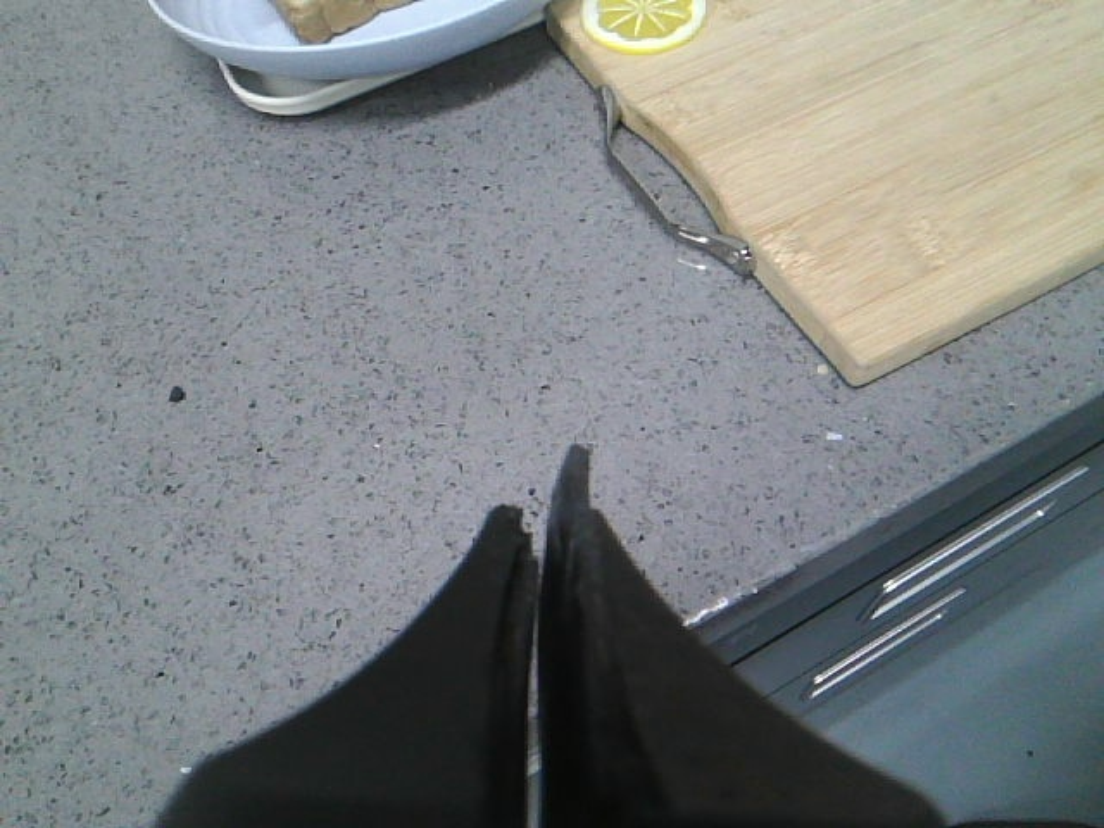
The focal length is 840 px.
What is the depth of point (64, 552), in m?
0.291
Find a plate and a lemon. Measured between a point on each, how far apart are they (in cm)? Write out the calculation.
Plate: at (420, 42), depth ≈ 35.0 cm
Lemon: at (664, 33), depth ≈ 38.1 cm
Gap across the image ≈ 10.6 cm
Depth gap = 38.1 − 35.0 = 3.1 cm
Total distance = √(gap across the image² + depth gap²) = √(10.6² + 3.1²) = 11.0 cm
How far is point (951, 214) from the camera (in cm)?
31.6
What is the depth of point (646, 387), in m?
0.306
